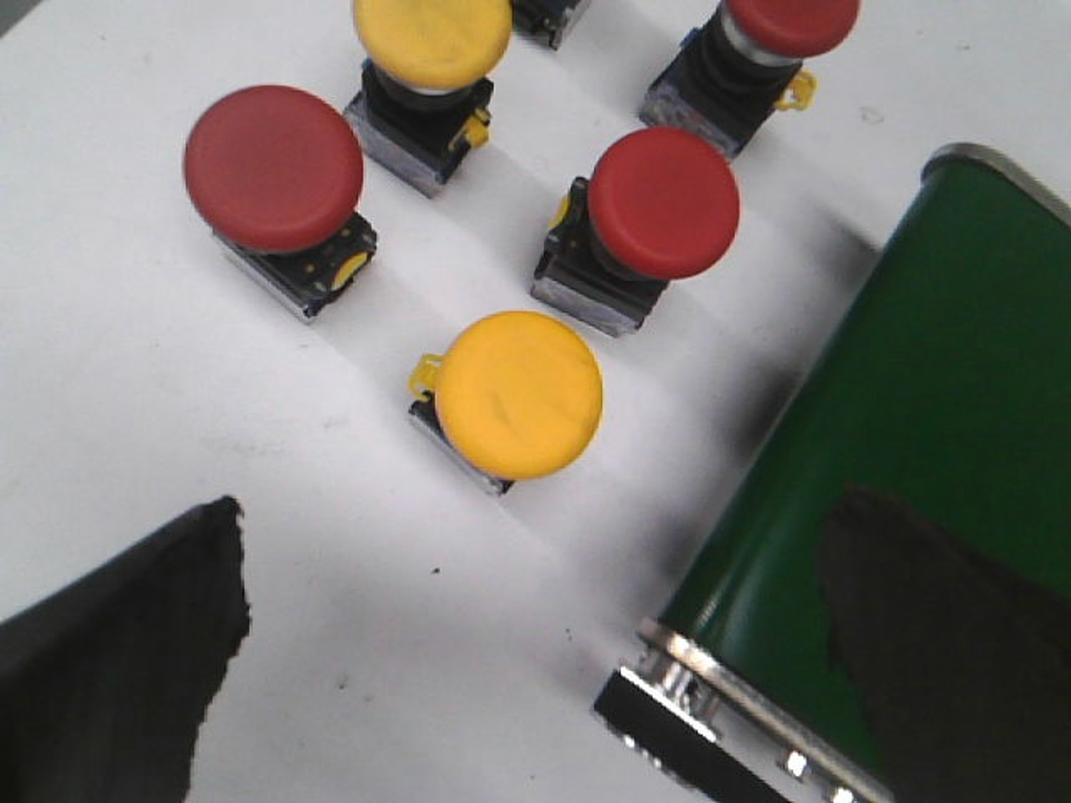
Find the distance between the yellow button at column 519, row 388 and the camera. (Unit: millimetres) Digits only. 185
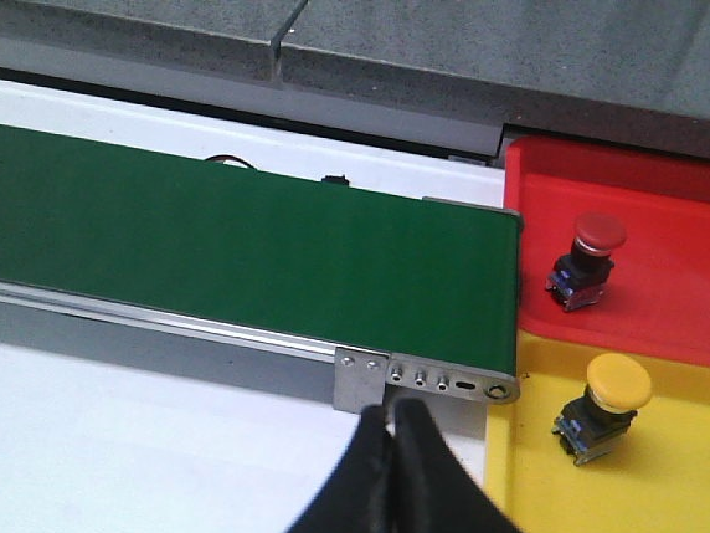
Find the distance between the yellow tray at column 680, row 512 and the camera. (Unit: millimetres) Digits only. 387
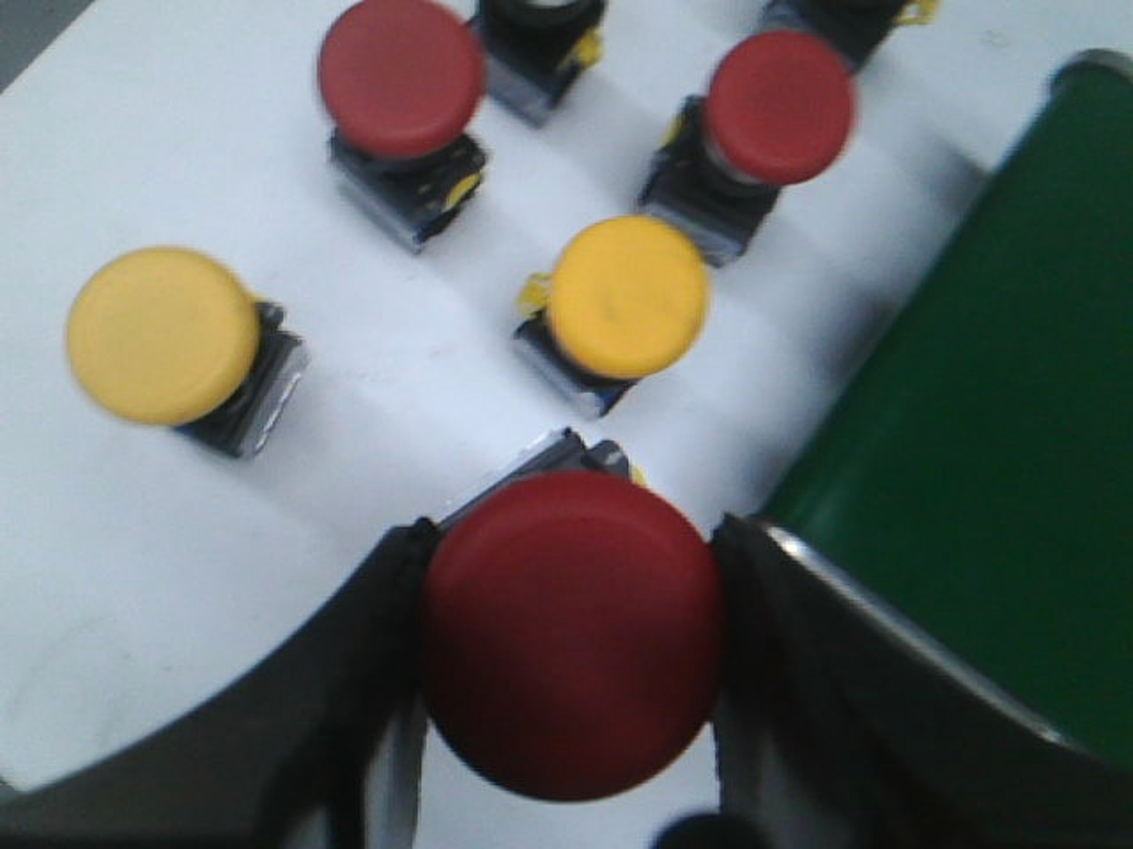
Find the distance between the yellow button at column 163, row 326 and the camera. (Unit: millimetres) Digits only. 184
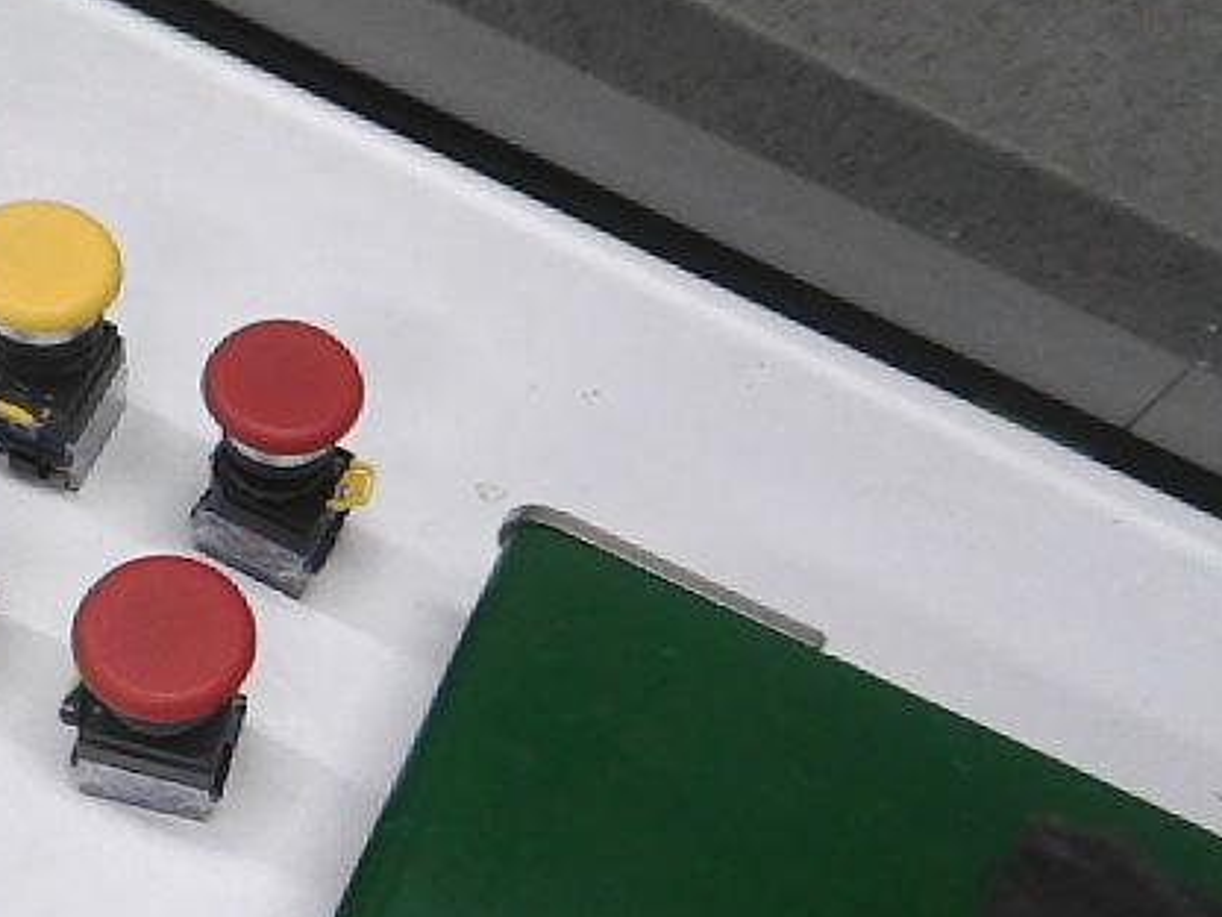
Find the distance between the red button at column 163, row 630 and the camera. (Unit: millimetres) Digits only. 303
